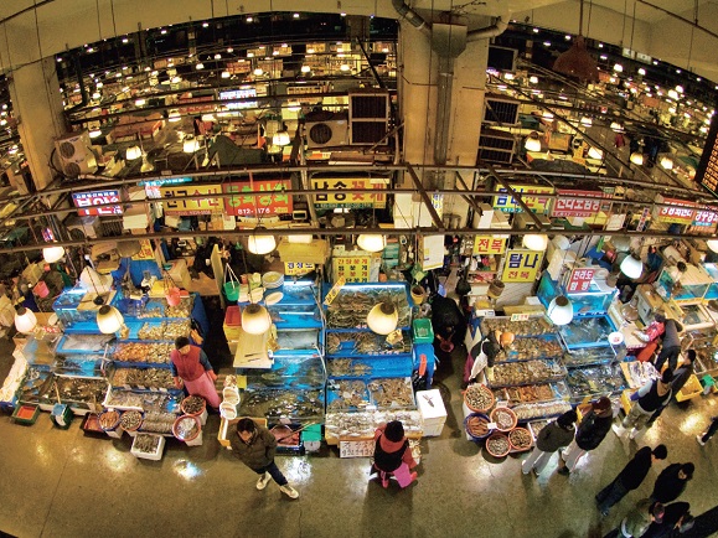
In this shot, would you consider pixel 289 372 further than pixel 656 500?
Yes

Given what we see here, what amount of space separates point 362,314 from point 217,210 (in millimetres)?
3268

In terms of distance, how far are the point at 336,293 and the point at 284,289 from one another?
1225 millimetres

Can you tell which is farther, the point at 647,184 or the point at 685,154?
the point at 685,154

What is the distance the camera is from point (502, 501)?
7873 millimetres

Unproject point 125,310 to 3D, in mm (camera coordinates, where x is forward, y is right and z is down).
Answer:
(9438, -4464, 795)

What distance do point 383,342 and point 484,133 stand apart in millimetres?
4129

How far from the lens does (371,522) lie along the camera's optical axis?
7.59 meters

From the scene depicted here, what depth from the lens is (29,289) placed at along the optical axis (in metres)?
10.6

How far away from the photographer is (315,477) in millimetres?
8139

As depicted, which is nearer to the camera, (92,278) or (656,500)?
(656,500)

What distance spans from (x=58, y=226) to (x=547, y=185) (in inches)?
357

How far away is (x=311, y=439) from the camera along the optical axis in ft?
27.1

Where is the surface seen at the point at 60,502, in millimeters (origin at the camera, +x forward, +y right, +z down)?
(7879, -4785, 3741)

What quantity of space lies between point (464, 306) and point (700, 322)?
14.6 ft

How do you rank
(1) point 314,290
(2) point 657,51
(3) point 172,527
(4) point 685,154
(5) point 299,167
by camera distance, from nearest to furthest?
(5) point 299,167 → (3) point 172,527 → (1) point 314,290 → (2) point 657,51 → (4) point 685,154

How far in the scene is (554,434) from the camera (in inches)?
281

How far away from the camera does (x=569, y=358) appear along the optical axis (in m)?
9.26

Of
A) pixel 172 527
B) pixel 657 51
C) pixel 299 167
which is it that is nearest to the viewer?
pixel 299 167

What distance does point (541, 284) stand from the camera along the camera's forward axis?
10225mm

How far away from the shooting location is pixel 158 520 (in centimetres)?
762

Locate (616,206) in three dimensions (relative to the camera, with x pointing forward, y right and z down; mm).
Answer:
(9806, 5054, -1228)

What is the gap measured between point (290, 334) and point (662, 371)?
21.9 feet
